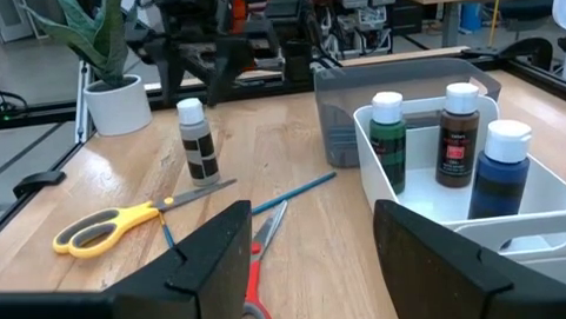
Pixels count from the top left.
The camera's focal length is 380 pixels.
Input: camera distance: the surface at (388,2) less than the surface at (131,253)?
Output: No
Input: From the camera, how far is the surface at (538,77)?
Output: Estimated at 609 millimetres.
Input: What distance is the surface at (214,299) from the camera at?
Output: About 67 millimetres from the camera.
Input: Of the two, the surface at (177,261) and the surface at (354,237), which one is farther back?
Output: Farther: the surface at (354,237)
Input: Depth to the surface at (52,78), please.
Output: It's about 3584 millimetres away.
